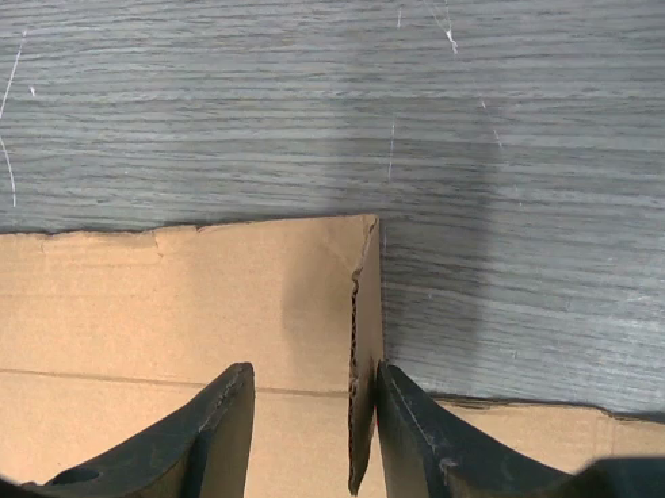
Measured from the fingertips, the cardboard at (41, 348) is 13.4cm away.
